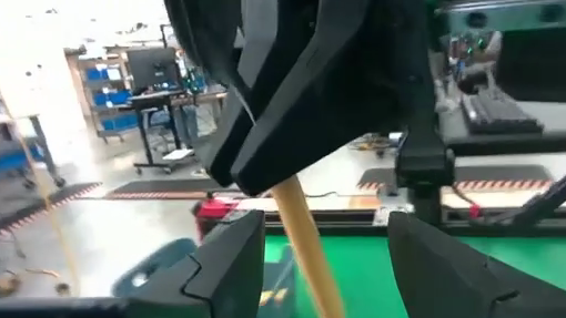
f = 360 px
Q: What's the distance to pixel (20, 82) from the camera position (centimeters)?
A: 459.0 cm
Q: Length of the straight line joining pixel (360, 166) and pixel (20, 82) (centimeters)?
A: 432.2 cm
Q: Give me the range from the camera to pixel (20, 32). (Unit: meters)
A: 4.567 m
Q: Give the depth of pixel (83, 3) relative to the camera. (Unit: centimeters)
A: 491.3 cm
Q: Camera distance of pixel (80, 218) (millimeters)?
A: 3335 mm
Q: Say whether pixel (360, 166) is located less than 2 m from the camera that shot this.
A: nope
